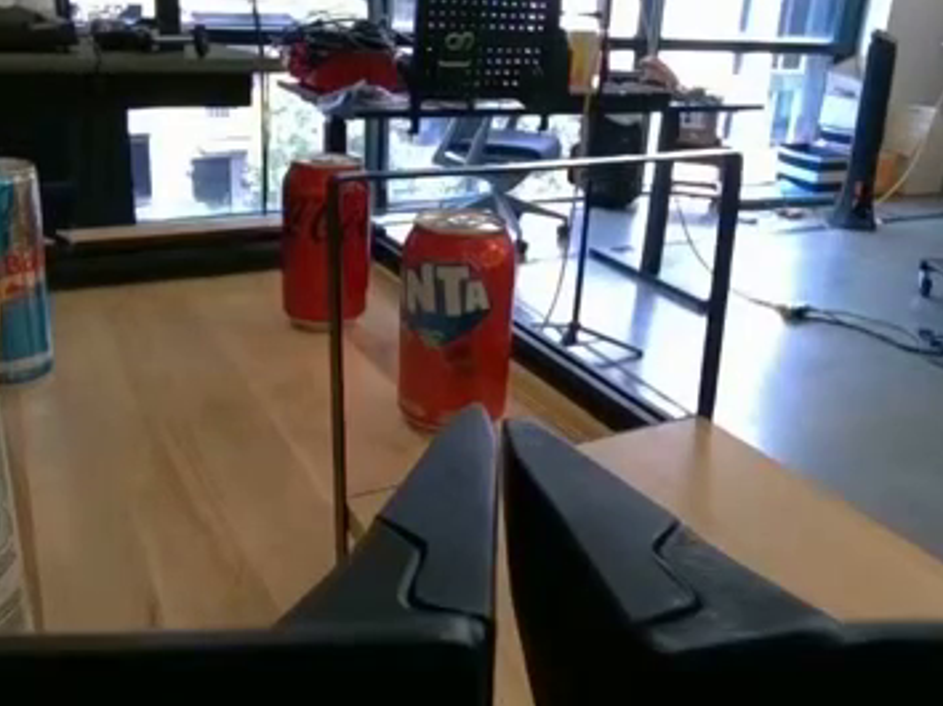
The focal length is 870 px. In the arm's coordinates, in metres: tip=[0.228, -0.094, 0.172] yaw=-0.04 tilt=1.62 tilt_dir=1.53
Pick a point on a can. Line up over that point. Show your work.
Can: at (462, 259)
Going straight down, the gripper lands: below the image
Offset right in the image: about 0.009 m
Offset up in the image: about 0.356 m
Image right, in the arm's axes = (cos(yaw), sin(yaw)) = (cos(-0.04), sin(-0.04)) = (0.999, -0.040)
Image up, in the arm's axes = (-sin(yaw), cos(yaw)) = (0.040, 0.999)
Move = offset right * image right + offset up * image up = 0.009 * (0.999, -0.040) + 0.356 * (0.040, 0.999) = (0.023, 0.355) m
New position = tip + move = (0.228, -0.094) + (0.023, 0.355) = (0.251, 0.261) m
Length of the move = sqrt(0.023^2 + 0.355^2) = 0.356 m
Lined up before the move (within 0.02 m)? 0.356 >= 0.02, so no
